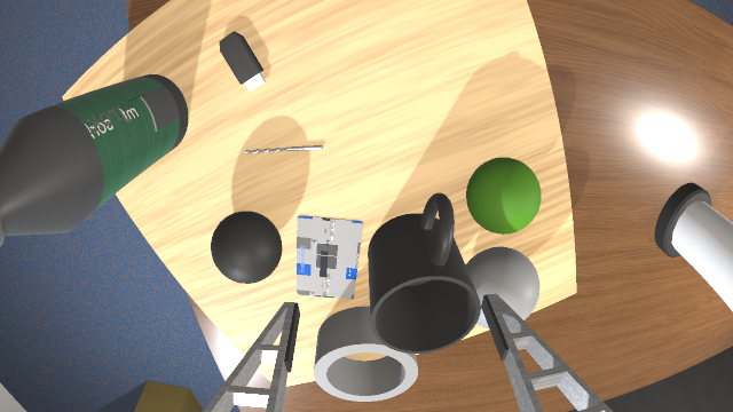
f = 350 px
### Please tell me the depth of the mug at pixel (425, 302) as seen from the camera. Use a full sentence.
In this image, the depth of the mug at pixel (425, 302) is roughly 0.288 m.

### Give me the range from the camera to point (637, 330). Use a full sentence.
The z-distance from the camera to point (637, 330) is 0.381 m.

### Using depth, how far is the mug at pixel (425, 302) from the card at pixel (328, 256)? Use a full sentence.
The straight-line distance between the mug at pixel (425, 302) and the card at pixel (328, 256) is 0.093 m.

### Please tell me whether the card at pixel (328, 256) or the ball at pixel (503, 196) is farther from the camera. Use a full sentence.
In this photo, of the card at pixel (328, 256) and the ball at pixel (503, 196), the more distant one is the card.

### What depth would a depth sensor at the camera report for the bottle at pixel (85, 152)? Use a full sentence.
Seen from the camera, the bottle at pixel (85, 152) lies at a depth of 0.127 m.

